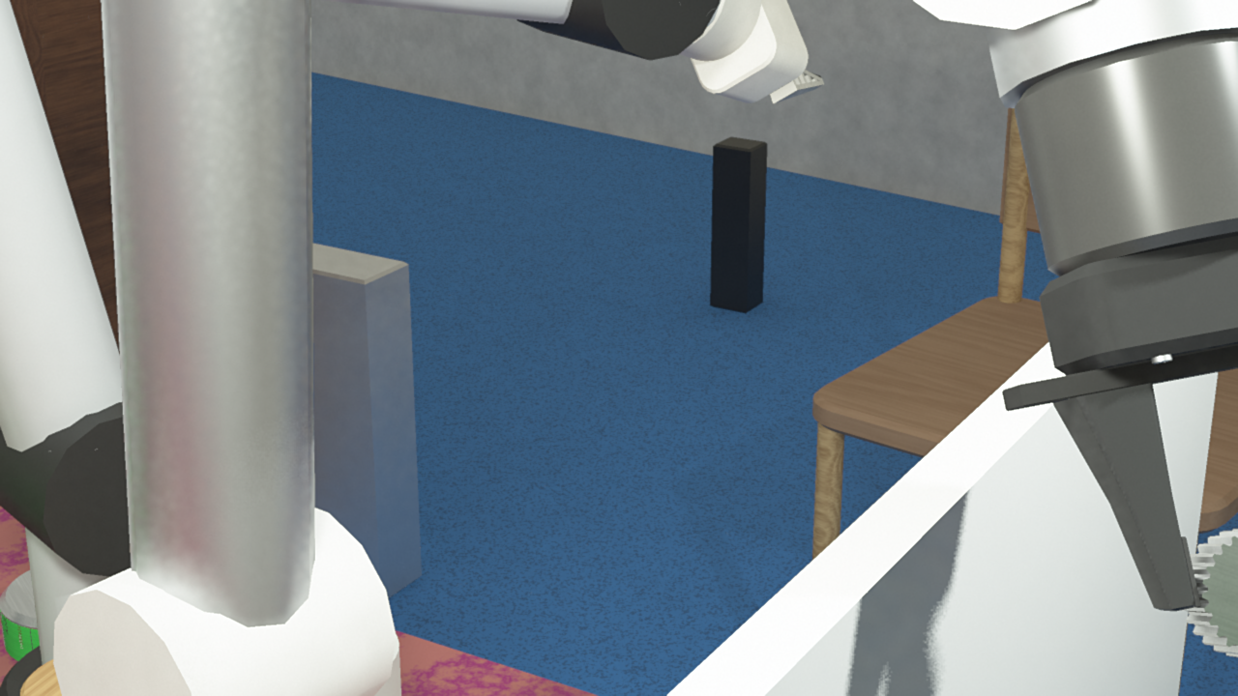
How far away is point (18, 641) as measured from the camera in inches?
43.27

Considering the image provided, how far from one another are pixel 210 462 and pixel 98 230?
1609mm

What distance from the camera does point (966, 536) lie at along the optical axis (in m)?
0.58

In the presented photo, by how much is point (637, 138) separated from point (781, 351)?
1.43 m

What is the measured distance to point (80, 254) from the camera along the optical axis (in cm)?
93.1

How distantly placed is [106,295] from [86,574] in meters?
1.37

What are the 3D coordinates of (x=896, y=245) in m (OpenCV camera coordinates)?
(0.564, -0.210, 3.886)

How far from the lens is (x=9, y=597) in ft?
3.65

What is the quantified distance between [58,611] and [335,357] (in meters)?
1.41

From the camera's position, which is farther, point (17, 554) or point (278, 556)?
point (17, 554)

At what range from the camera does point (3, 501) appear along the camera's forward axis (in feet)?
3.22

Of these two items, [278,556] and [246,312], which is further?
[278,556]

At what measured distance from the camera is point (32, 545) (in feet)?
3.23

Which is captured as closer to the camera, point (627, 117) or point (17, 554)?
point (17, 554)

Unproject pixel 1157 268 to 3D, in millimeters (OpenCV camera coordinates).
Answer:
(135, -20, 478)

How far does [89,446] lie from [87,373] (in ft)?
0.12

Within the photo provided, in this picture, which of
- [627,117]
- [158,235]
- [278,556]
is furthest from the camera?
[627,117]

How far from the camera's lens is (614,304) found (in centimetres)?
355.9

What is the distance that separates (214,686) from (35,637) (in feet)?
1.29

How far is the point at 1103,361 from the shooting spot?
0.48 metres

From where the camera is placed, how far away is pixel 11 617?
1.10 metres

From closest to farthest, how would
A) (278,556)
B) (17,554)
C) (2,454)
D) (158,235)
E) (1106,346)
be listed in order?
(1106,346)
(158,235)
(278,556)
(2,454)
(17,554)

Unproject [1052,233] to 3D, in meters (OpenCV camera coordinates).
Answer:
(0.113, -0.030, 0.496)
